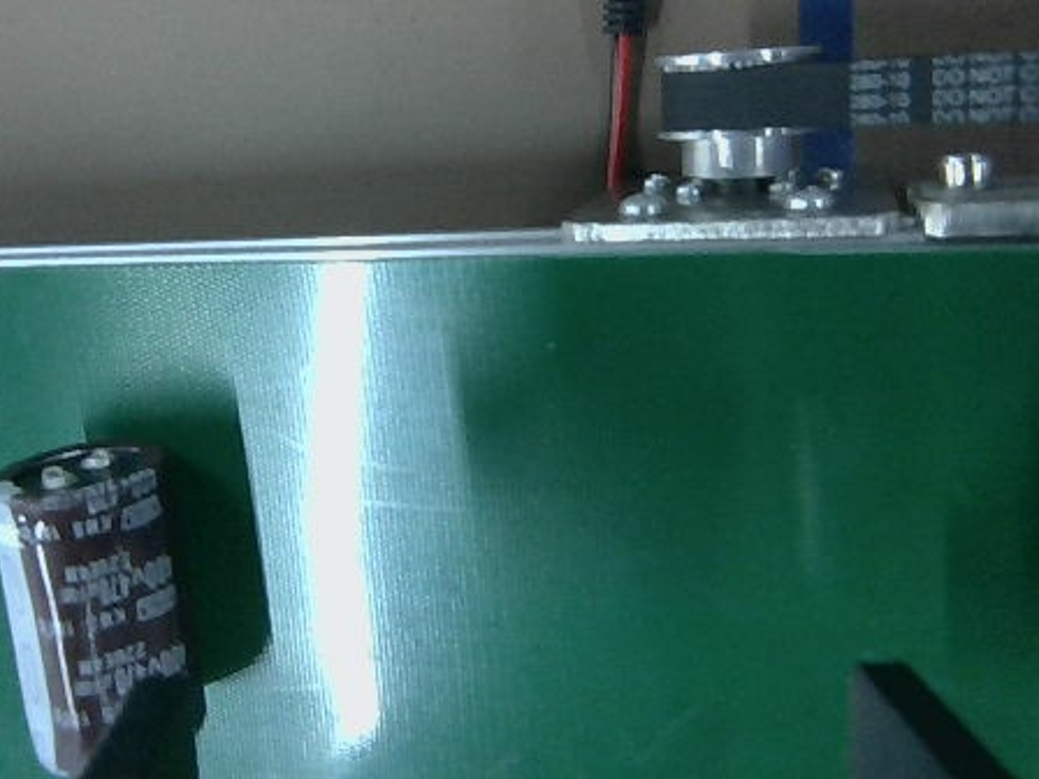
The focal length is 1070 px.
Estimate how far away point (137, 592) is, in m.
0.19
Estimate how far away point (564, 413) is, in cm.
17.7
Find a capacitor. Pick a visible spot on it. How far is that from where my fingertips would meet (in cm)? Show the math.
Where the fingertips would meet: at (515, 693), depth ≈ 16.0 cm
Capacitor: at (82, 529), depth ≈ 18.4 cm
Ahead = object depth - fingertip depth = 18.4 - 16.0 = 2.4 cm
Right of the fingertips ≈ -7.3 cm
Down from the fingertips ≈ -1.9 cm
Total distance = √(ahead² + right² + down²) = √(2.4² + (-7.3)² + (-1.9)²) = 7.9 cm
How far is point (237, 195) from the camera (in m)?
0.26
